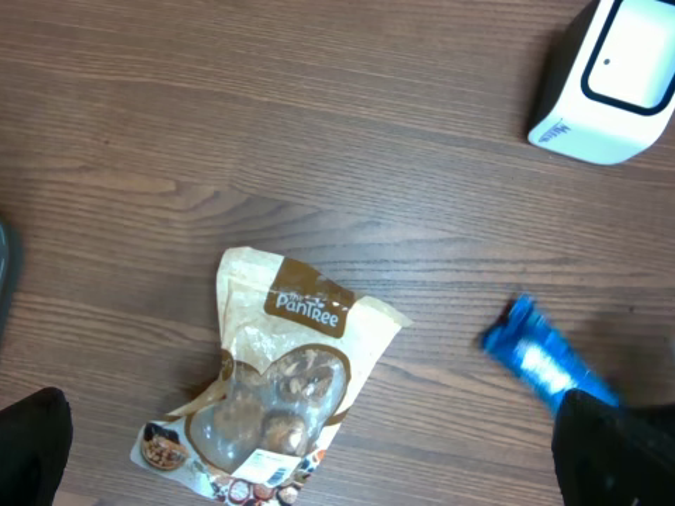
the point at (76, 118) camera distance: 0.397 m
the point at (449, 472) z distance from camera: 0.407 m
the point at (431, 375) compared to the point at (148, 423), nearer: The point at (148, 423)
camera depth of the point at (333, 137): 0.419 m
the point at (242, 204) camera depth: 0.406 m
